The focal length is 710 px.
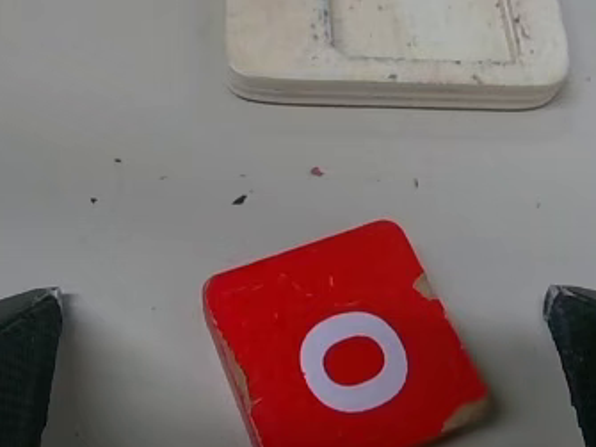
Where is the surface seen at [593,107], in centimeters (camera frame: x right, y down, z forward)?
(5.1, -2.0, 12.5)

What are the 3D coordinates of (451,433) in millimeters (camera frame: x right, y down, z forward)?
(21, 29, 97)

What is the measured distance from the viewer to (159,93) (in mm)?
117

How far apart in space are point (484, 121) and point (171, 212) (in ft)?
0.179

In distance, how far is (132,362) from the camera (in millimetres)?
97

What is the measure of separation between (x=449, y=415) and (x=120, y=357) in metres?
0.045

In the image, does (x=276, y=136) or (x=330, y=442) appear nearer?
(x=330, y=442)

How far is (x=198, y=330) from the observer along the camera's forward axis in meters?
0.100

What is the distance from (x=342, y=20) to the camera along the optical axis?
4.96 inches

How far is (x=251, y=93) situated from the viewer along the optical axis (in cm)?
11.8

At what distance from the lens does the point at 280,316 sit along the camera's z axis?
0.096 meters

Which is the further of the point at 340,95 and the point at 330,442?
the point at 340,95

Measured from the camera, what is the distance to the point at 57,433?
0.298ft

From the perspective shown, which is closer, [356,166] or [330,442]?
[330,442]

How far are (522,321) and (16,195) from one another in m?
0.079

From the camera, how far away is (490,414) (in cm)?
9.8

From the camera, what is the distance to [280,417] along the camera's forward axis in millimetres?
90

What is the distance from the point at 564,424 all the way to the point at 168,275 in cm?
5.9

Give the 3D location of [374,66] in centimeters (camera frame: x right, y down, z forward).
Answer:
(1.3, -2.6, 12.0)
